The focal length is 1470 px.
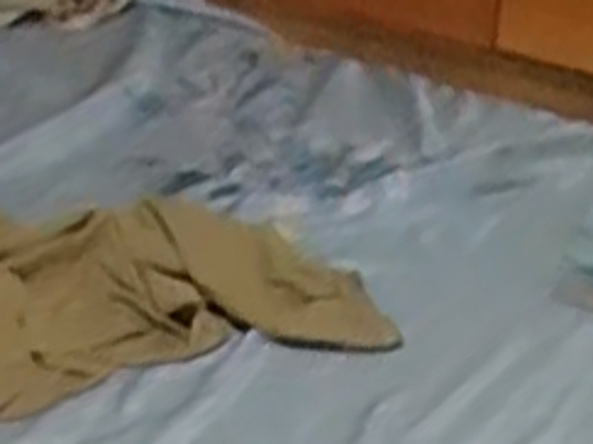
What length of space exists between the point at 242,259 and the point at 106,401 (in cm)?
18.2

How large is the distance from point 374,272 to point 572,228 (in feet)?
0.682

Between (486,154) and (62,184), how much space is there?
0.428m

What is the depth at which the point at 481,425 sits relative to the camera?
3.630 feet

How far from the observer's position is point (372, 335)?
1.217m

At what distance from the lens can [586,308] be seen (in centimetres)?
126.6

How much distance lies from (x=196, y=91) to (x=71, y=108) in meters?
0.167

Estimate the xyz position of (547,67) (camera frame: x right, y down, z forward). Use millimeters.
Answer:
(281, -173, 1622)

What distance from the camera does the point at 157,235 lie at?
1.211 meters

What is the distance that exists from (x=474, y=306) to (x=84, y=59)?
2.110ft

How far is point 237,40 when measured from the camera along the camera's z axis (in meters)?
1.774

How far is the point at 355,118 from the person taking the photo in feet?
5.156

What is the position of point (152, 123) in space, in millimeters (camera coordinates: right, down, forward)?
(-153, -105, 1578)

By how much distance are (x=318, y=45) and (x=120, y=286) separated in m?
0.635

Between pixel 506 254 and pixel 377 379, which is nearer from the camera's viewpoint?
pixel 377 379

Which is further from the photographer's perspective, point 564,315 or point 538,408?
point 564,315

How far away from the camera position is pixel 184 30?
5.872 feet

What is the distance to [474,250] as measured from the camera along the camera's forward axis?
135.9 cm

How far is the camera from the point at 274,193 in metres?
1.420

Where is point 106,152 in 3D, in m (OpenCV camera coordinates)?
(-0.193, -0.071, 1.508)
